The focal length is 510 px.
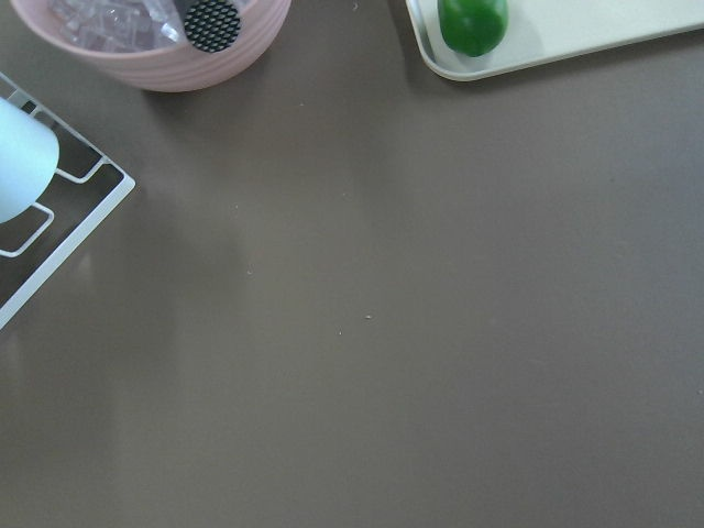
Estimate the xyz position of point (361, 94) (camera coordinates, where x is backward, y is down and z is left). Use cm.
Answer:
(-39.6, -13.4, -0.7)

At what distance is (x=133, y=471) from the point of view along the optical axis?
33.8 centimetres

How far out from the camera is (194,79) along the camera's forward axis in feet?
1.14

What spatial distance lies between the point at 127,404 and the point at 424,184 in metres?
0.26

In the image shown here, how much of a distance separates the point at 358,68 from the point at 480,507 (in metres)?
0.33

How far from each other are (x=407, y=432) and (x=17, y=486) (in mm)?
264

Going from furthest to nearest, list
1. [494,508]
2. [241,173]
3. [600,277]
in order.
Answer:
1. [241,173]
2. [600,277]
3. [494,508]

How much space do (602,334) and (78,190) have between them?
389 millimetres

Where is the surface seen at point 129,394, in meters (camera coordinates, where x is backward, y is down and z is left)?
(-0.351, 0.087, 0.153)

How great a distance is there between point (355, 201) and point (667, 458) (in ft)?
0.85

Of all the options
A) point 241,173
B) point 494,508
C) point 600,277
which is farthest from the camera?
point 241,173

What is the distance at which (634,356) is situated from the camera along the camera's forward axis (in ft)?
1.08

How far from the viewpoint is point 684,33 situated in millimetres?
386

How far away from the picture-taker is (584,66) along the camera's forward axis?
386 mm

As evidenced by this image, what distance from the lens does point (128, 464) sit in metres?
0.34

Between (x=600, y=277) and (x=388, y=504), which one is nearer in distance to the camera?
(x=388, y=504)

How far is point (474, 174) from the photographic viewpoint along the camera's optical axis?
0.37 meters

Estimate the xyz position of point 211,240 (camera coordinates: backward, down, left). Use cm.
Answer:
(-37.5, -2.0, 10.3)

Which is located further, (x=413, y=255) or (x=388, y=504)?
(x=413, y=255)

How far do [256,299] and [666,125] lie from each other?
320 mm

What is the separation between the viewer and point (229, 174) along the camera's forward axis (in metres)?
0.39

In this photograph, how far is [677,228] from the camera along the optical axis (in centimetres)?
34.9

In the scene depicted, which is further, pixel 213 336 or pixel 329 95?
pixel 329 95
